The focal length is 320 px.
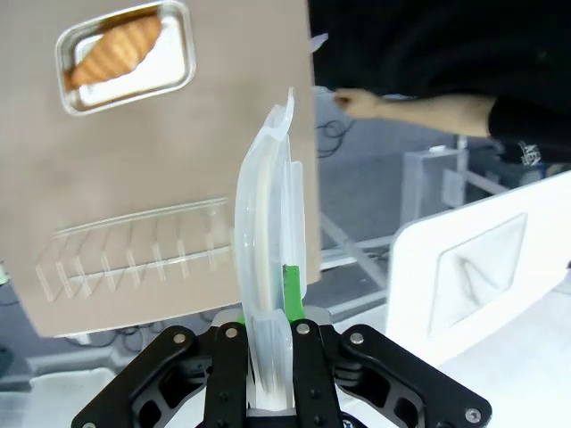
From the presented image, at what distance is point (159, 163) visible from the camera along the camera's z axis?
463mm

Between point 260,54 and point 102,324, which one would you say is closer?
point 260,54

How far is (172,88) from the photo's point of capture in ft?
1.401

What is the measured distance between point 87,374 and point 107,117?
66.87 inches

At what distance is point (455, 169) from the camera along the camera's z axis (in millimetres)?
1724

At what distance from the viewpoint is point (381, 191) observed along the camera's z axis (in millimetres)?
1655

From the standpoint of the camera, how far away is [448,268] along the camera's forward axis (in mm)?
762

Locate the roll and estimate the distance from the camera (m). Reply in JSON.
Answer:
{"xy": [116, 50], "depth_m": 0.349}

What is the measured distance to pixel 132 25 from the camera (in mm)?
350

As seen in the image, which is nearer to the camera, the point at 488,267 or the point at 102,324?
the point at 102,324

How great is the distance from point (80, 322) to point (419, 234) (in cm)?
72.8

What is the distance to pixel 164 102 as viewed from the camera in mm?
435

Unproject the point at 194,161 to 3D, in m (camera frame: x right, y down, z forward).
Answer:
(-0.145, -0.089, 0.479)

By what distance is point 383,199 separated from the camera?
1679 millimetres

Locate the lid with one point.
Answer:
(267, 268)

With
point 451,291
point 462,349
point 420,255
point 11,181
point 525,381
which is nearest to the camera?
point 11,181

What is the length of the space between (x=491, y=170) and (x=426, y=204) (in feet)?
1.486

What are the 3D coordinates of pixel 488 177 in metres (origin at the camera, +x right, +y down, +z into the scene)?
(1.177, -0.249, 1.658)

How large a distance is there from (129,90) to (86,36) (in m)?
0.120
